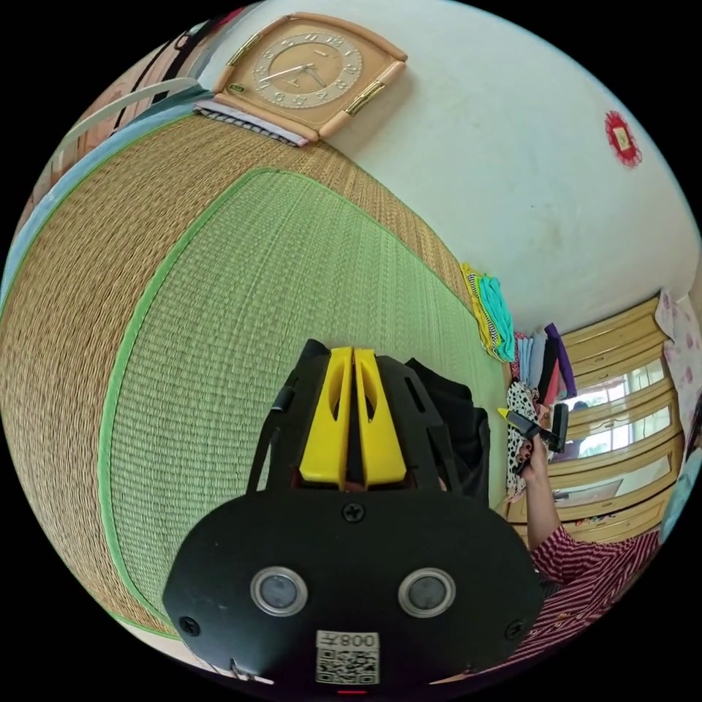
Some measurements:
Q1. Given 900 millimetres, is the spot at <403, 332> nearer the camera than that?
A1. yes

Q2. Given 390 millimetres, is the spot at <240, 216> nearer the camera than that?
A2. yes

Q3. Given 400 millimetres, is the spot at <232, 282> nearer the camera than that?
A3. yes

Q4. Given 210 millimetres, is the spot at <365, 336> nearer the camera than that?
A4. no

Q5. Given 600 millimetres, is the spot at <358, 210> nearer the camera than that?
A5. yes

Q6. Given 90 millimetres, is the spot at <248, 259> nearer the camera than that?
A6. no

